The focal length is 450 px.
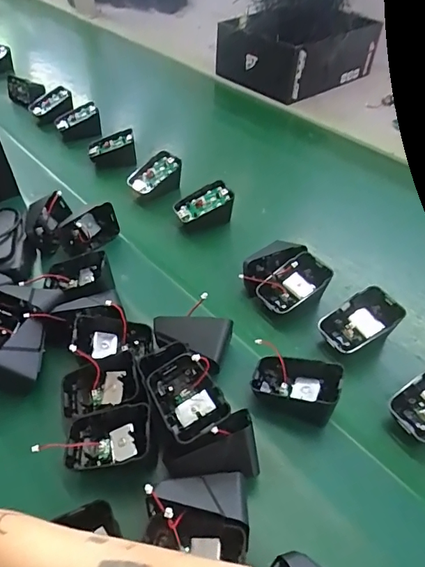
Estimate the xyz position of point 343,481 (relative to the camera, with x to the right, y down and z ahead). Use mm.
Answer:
(100, 152, 341)

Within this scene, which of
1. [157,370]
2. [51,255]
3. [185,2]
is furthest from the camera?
[185,2]

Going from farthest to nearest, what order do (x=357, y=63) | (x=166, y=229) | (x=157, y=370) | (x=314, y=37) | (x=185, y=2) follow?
(x=185, y=2), (x=357, y=63), (x=314, y=37), (x=166, y=229), (x=157, y=370)

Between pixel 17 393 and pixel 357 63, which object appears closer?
pixel 17 393

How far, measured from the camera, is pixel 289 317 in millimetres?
465

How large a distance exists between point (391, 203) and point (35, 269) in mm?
573

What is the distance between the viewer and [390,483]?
344mm

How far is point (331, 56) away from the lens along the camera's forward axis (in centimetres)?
81.4

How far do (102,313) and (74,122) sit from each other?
0.43m

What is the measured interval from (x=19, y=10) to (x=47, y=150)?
1.04 meters

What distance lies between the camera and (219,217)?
0.54m

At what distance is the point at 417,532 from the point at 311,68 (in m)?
0.74

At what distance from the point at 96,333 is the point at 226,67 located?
0.69m

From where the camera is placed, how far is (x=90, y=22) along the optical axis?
1337 mm

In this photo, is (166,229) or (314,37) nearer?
(166,229)

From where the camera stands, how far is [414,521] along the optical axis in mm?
324

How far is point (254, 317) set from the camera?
46.2cm

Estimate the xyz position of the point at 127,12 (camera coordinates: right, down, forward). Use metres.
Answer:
(-0.252, -0.790, 1.333)

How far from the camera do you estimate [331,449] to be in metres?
0.36

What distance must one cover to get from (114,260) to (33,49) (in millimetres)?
1355

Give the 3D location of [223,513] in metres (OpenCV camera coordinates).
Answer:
(0.007, 0.143, 0.272)

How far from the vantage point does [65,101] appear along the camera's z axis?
0.73m

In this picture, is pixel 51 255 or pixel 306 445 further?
pixel 51 255
